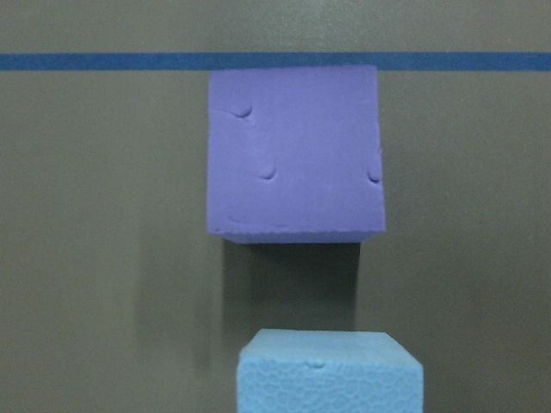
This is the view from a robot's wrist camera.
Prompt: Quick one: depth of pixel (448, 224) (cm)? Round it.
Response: Roughly 19 cm.

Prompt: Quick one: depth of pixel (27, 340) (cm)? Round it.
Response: Roughly 20 cm.

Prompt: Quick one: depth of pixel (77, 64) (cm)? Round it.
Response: Roughly 22 cm.

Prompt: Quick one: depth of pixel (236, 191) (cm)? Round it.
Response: Roughly 14 cm.

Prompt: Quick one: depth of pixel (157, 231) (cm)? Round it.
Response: Roughly 20 cm.

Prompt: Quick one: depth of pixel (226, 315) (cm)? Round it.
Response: Roughly 19 cm.

